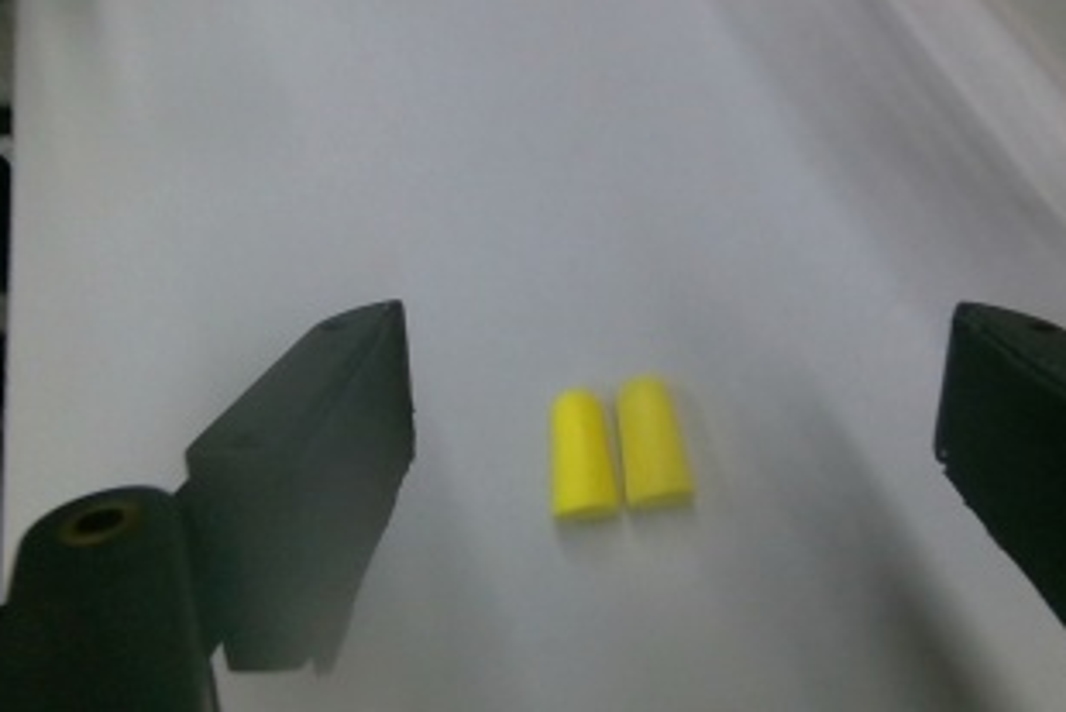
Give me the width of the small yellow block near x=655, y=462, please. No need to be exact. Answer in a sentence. It's about 1 cm across.
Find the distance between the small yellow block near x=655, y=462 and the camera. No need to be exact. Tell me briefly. Somewhere near 14 cm.
